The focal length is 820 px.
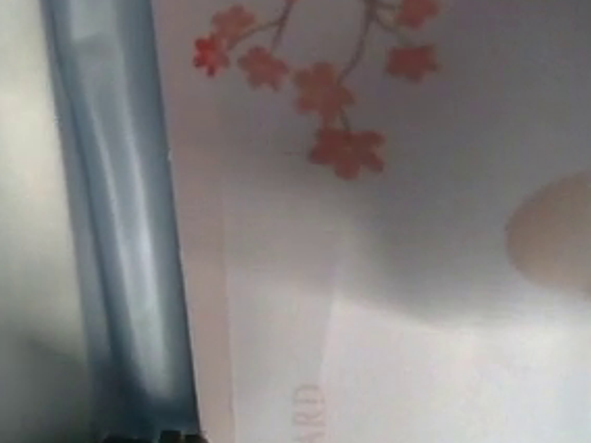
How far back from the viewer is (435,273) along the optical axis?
8.5cm

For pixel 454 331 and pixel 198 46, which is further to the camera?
pixel 454 331

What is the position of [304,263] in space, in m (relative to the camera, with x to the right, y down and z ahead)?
(0.001, 0.004, 0.082)

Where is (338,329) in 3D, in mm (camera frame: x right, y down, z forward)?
(4, 11, 87)

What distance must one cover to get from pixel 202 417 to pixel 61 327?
0.065 ft

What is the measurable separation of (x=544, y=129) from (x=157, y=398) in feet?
0.16

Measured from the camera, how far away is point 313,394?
0.301ft

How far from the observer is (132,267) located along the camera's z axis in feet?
0.26

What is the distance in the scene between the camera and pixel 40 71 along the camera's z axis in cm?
6.8

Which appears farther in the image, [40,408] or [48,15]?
[40,408]

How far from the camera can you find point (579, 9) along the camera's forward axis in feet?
0.24

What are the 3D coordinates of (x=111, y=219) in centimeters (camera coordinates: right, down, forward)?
(-1.8, 0.0, 7.6)

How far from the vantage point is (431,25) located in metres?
0.07

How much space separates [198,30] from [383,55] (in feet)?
0.05

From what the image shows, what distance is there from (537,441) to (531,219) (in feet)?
0.10

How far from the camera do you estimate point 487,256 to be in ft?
0.28

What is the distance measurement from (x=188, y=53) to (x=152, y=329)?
3.1 centimetres

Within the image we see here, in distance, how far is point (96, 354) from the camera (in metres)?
0.09

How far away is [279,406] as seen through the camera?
92 millimetres
